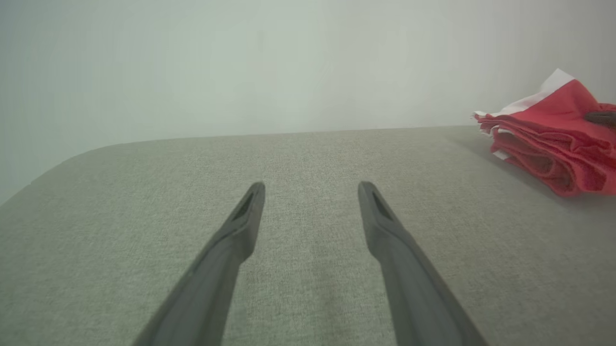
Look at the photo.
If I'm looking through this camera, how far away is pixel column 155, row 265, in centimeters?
I'd estimate 16.6 cm.

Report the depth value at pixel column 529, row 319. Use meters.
Estimated at 0.136 m.

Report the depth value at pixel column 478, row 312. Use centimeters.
The camera is 14.0 cm from pixel column 478, row 312.

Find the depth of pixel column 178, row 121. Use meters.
I'd estimate 0.482 m.

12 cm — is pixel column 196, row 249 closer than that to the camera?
no

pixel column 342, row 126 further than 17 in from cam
yes

